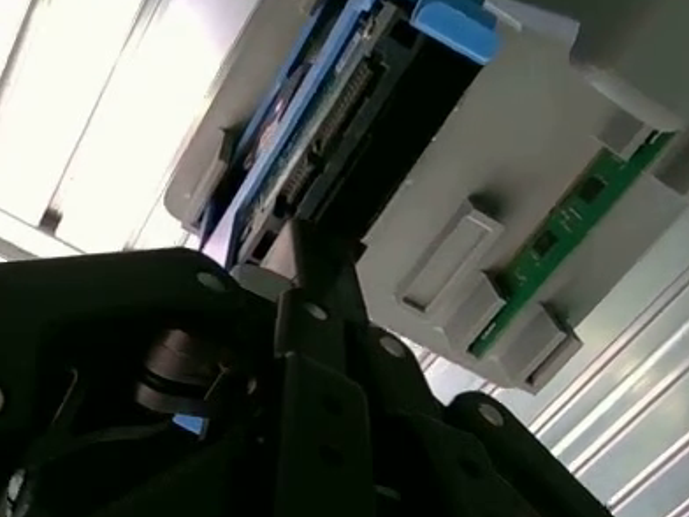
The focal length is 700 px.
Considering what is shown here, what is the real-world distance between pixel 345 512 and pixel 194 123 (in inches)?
9.90

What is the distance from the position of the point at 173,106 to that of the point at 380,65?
0.566ft

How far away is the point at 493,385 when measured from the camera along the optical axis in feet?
1.248

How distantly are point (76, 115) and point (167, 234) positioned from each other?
6.7 centimetres

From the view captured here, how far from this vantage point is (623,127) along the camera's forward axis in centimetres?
30.3

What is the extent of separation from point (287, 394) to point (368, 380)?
29 mm

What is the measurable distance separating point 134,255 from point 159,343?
0.60 inches

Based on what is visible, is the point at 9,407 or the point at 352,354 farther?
the point at 352,354

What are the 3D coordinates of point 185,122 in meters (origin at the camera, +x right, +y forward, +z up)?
(-0.069, 0.302, 0.059)

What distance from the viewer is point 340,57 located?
17.0cm

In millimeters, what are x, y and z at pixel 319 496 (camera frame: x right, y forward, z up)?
(-3, 75, -26)

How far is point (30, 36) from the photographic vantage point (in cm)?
28.0

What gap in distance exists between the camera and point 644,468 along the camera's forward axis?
41.4 centimetres

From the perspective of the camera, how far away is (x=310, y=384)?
0.311 feet

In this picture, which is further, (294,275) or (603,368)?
(603,368)

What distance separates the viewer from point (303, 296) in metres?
0.128

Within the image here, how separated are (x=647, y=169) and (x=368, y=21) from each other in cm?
20.8

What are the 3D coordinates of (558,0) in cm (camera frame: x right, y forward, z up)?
(5.4, 19.3, 6.6)

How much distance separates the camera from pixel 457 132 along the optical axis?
308mm

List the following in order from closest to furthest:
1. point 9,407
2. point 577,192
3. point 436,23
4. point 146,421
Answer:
point 9,407, point 146,421, point 436,23, point 577,192

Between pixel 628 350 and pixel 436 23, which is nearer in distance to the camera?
pixel 436 23

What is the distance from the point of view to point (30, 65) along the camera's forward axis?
28.5 centimetres

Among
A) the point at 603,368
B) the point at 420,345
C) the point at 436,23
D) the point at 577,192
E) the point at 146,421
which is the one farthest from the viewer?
the point at 603,368
